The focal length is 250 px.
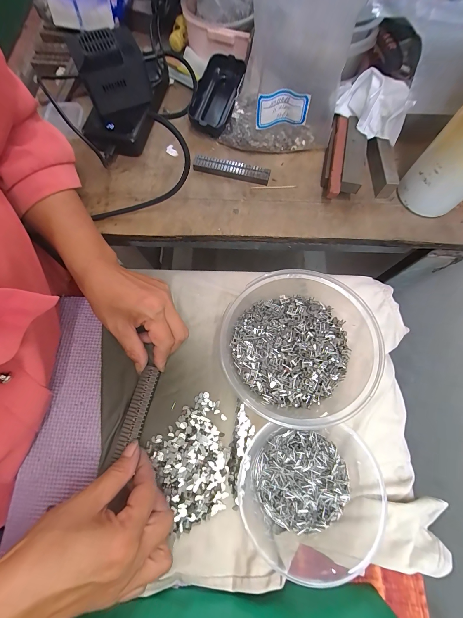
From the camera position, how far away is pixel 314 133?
0.35 m

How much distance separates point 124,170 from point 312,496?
426mm

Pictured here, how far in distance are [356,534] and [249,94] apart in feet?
1.67

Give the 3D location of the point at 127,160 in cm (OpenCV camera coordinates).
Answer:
(-14.0, -20.0, 34.0)

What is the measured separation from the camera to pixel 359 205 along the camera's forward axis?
0.32 metres

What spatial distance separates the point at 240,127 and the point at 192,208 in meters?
0.12

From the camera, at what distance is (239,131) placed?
1.061ft

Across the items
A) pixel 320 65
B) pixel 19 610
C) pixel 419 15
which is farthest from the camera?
pixel 320 65

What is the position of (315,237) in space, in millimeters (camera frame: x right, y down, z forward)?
(103, -87, 307)

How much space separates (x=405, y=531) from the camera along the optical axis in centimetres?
22.9

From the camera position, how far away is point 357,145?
1.021ft

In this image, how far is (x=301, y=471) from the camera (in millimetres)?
243

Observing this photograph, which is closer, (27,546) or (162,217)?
(27,546)

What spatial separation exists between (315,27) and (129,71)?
0.691ft

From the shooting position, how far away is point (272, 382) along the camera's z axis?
9.23 inches

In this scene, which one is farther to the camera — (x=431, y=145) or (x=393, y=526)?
(x=431, y=145)

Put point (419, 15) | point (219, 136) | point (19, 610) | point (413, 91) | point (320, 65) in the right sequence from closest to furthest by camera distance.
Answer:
1. point (19, 610)
2. point (419, 15)
3. point (413, 91)
4. point (320, 65)
5. point (219, 136)

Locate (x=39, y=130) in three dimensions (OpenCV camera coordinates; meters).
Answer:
(-0.188, -0.175, 0.248)

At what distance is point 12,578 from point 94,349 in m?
0.18

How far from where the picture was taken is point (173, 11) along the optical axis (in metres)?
0.36

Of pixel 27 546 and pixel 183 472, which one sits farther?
pixel 183 472

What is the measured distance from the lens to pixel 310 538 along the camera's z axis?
23.7cm

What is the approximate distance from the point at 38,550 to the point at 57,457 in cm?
10.5
